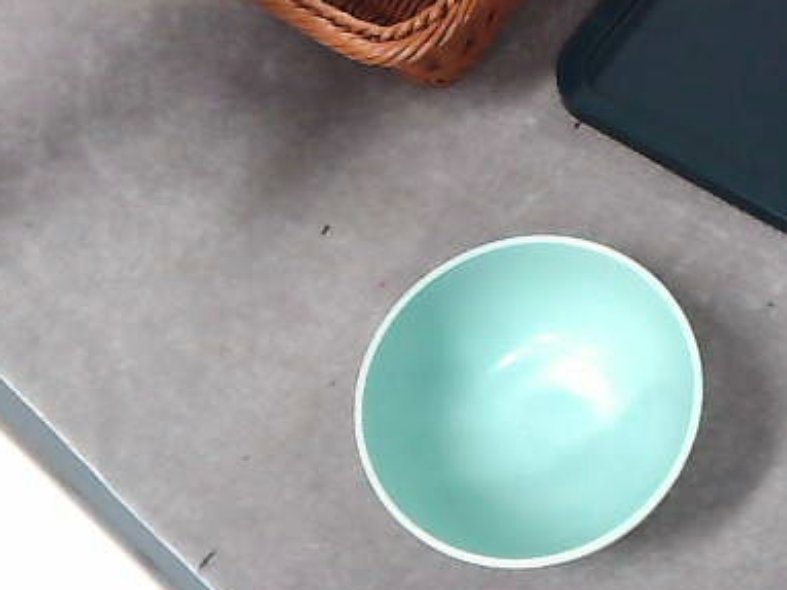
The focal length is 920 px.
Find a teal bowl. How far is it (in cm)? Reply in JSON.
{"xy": [529, 399], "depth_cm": 37.1}
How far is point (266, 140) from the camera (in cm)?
45.4
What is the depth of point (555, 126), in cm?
41.0
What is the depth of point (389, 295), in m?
0.408
